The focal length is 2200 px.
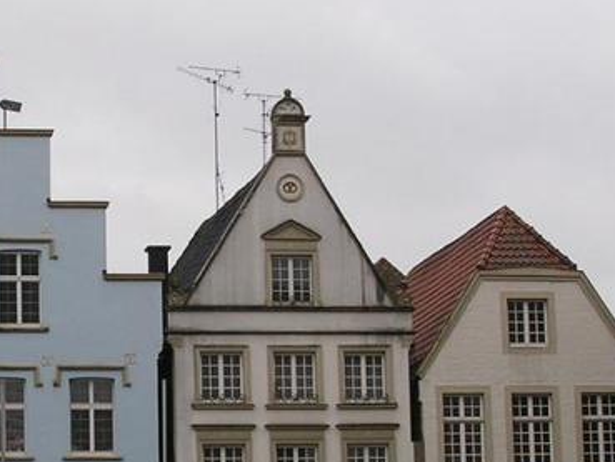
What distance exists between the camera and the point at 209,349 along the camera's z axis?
49.8 metres

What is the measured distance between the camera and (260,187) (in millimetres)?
50374

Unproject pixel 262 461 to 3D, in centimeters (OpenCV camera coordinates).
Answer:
(-101, 519, 4954)

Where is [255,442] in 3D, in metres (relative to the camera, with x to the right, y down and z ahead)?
(-1.16, 4.78, 49.57)

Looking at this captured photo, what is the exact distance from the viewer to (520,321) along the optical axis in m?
51.6

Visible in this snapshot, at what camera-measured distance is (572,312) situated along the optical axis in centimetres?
5178

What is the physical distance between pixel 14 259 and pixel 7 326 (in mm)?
1564

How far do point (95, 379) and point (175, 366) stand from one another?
1.84 m

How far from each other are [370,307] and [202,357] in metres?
4.06

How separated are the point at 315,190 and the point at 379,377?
4.53 m

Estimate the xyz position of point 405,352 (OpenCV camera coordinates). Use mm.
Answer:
(2259, 2800, 50759)

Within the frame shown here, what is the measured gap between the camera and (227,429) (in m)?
49.5

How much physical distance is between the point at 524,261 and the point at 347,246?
4354 millimetres

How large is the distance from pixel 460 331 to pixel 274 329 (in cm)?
443

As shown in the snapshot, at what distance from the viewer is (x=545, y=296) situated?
170 ft

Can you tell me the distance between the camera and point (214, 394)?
163ft

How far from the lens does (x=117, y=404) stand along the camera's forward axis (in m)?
49.2

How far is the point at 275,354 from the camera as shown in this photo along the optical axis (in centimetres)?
5011
